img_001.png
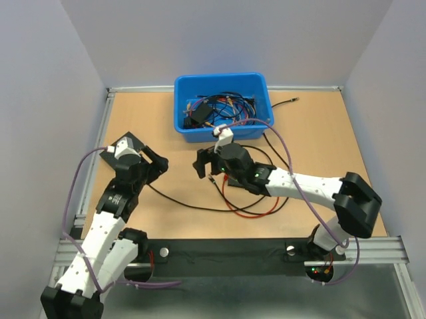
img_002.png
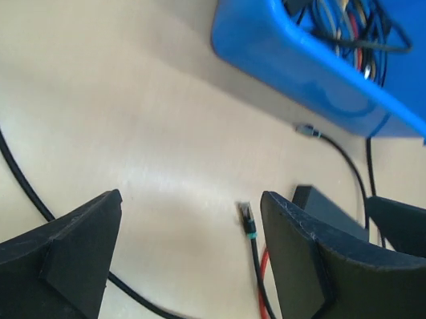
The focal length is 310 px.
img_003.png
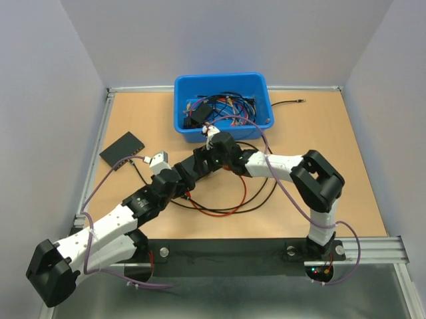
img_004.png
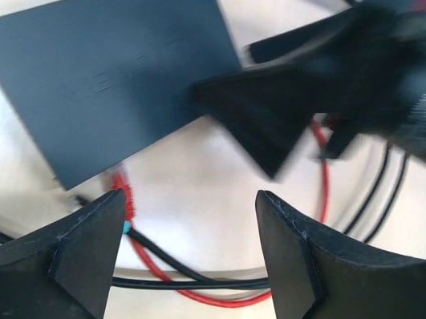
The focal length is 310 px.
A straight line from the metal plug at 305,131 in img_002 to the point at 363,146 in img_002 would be 14.5 centimetres long.
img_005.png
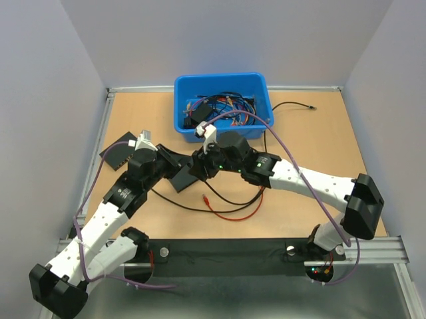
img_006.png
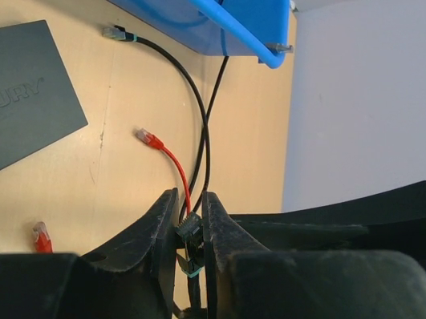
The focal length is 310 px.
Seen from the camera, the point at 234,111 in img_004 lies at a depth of 17.5 centimetres.
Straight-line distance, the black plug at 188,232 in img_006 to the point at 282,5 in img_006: 42.7 centimetres.
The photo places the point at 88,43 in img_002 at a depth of 26.7 centimetres.
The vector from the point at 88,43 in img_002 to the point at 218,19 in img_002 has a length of 13.6 centimetres.
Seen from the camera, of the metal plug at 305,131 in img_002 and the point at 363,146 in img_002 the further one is the point at 363,146 in img_002.
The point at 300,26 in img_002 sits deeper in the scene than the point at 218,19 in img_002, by 8.5 centimetres.
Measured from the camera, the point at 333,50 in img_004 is 13.7 centimetres away.
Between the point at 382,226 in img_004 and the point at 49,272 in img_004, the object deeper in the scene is the point at 382,226 in img_004.
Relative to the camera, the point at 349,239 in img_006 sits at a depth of 16.6 centimetres.
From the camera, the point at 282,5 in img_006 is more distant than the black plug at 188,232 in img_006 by 31.9 centimetres.
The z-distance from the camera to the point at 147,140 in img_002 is 29.6 centimetres.
